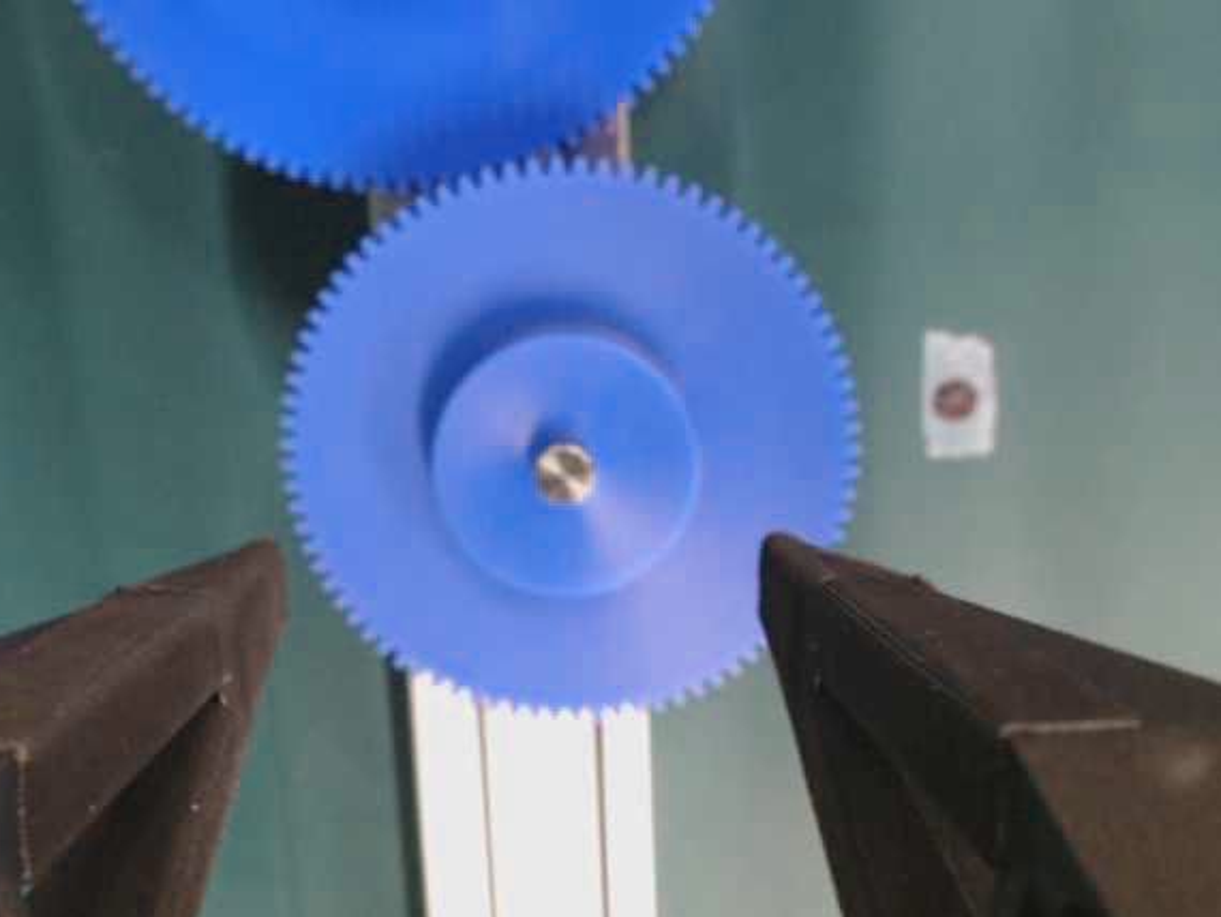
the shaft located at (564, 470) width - 1.2 cm.
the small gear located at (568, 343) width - 12.5 cm.
